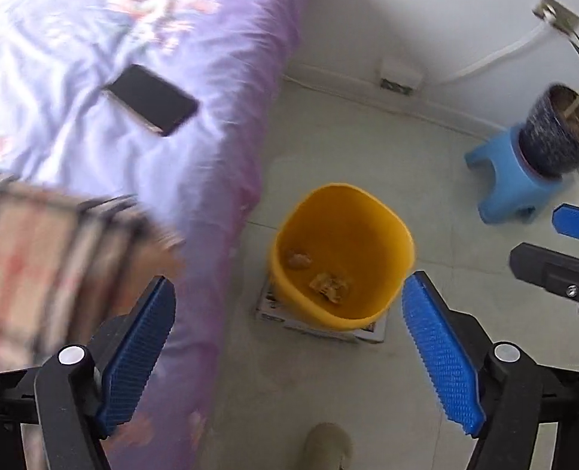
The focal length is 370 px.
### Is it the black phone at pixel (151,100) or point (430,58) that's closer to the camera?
the black phone at pixel (151,100)

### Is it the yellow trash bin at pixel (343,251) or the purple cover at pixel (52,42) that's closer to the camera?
the purple cover

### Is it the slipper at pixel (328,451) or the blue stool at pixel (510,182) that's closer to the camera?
the slipper

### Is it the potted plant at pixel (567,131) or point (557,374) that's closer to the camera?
point (557,374)

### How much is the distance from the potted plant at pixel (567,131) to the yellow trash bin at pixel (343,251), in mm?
~663 mm

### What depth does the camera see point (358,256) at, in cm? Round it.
~75 cm

